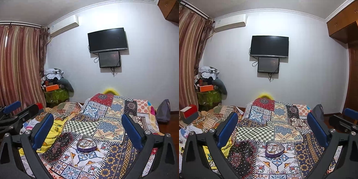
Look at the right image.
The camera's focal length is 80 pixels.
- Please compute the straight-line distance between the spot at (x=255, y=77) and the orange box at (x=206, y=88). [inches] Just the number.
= 39.4
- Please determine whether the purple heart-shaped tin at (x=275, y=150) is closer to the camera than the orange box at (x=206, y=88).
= Yes
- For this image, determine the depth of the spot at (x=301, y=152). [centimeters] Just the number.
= 32.9
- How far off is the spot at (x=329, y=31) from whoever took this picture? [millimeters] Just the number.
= 1353
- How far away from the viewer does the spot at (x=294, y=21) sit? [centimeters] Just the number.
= 143.6
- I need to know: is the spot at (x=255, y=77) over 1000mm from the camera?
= Yes
